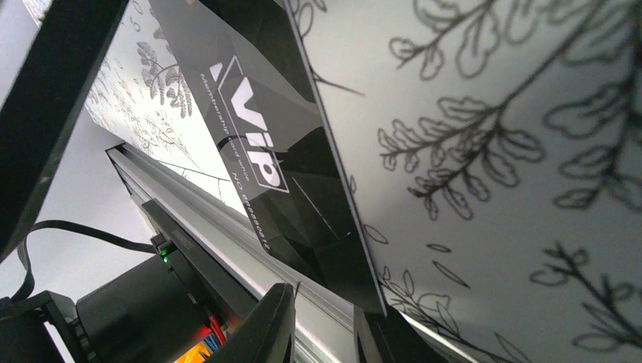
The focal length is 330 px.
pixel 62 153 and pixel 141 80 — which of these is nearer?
pixel 62 153

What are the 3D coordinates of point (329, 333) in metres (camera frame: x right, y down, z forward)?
(0.002, 0.048, 0.105)

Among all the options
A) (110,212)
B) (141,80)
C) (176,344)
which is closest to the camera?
(141,80)

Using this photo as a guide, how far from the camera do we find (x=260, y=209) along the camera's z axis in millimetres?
88

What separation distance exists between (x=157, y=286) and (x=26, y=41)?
35.7 cm

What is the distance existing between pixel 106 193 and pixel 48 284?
0.446ft

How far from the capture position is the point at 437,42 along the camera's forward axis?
1.26 inches

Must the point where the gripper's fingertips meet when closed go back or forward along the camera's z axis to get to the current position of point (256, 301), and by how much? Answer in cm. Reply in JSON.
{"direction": "forward", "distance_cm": 4.7}

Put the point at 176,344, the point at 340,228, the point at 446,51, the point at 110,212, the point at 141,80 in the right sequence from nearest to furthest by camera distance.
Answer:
the point at 446,51 → the point at 340,228 → the point at 141,80 → the point at 176,344 → the point at 110,212

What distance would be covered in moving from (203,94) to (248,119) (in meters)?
0.02

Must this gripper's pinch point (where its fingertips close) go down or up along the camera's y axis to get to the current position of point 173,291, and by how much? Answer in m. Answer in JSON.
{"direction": "down", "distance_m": 0.028}

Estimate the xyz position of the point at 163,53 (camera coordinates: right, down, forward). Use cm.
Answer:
(-4.5, -3.7, 9.2)

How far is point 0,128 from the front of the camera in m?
0.06

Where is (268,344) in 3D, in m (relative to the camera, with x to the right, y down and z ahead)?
(-0.011, 0.031, 0.063)

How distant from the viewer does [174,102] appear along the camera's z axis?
10.6 cm

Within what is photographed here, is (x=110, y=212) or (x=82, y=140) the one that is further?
(x=110, y=212)

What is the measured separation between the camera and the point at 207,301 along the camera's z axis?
18.5cm

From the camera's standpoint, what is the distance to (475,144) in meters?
0.03

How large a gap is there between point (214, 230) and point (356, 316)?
12.2cm

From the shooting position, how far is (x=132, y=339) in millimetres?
173

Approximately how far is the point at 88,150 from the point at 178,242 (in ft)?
1.03

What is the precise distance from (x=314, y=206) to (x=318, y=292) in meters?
0.06

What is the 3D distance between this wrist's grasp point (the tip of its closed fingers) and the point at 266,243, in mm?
25

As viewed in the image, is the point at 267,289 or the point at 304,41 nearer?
the point at 304,41

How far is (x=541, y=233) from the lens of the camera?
3.3 centimetres

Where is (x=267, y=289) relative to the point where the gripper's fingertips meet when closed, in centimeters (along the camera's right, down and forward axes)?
(-2.4, 0.8, 3.3)

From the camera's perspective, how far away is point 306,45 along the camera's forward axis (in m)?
0.05
